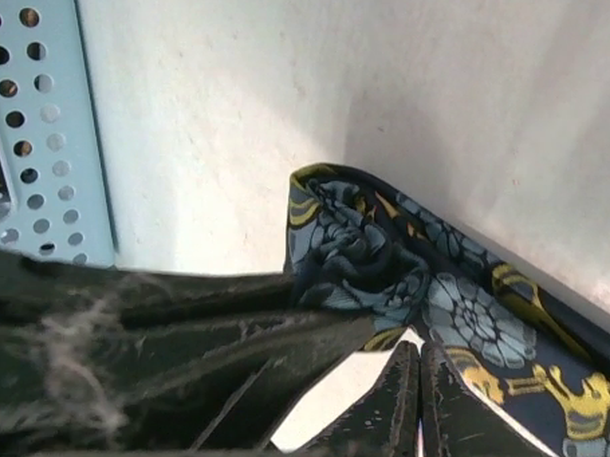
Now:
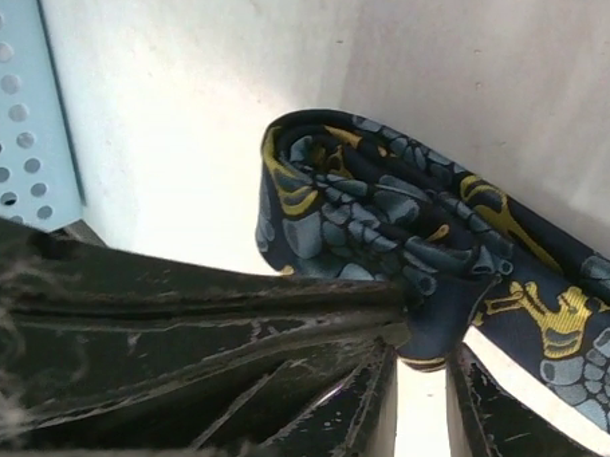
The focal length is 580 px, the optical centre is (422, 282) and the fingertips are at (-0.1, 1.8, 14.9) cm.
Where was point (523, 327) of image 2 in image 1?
[546, 408]
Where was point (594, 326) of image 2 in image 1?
out of view
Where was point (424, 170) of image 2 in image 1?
[454, 257]
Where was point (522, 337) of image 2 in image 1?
[544, 417]
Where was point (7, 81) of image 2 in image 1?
[53, 139]
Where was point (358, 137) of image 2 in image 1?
[397, 212]
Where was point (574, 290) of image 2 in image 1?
[598, 375]
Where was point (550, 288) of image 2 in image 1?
[574, 373]
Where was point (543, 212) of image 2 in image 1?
[574, 304]
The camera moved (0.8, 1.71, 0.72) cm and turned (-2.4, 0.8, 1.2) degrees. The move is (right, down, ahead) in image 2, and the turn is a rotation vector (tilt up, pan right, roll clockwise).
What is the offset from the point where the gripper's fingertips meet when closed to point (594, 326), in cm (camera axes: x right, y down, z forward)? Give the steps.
Same point in image 1: out of view, so can't triangulate
Depth ≈ 15.0 cm
Right of the camera = (x - centre x) * depth / focal length = (594 - 422) * 15.0 / 580 = 4.4 cm
Down from the camera = (y - centre y) * depth / focal length = (326 - 282) * 15.0 / 580 = 1.1 cm
Offset = (right, down, depth) - fingertips = (4.4, 1.1, 15.0) - (-0.1, 1.8, 14.9) = (4.5, -0.7, 0.1) cm
Between the fingers? maybe
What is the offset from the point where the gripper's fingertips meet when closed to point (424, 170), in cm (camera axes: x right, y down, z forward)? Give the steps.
Same point in image 1: (454, 257)
Lens distortion: small
Corrected for the turn = (454, 257) rotated by (2.4, -0.8, -1.2) degrees = (445, 232)
Parallax in y = 232 - 170 = 62 px
Pixels from centre = 232 - 282 = -50 px
Depth = (focal length * move down - pixels from centre * move ahead) / parallax = (580 * 1.71 - (-50) * 0.72) / 62 = (991.8 - (-36)) / 62 = 1027.8 / 62 = 16.6 cm
Right of the camera = (x - centre x) * depth / focal length = (424 - 422) * 16.6 / 580 = 0.1 cm
Down from the camera = (y - centre y) * depth / focal length = (170 - 282) * 16.6 / 580 = -3.2 cm
Offset = (right, down, depth) - fingertips = (0.1, -3.2, 16.6) - (-0.1, 1.8, 14.9) = (0.2, -5.0, 1.7) cm
Between the fingers? no
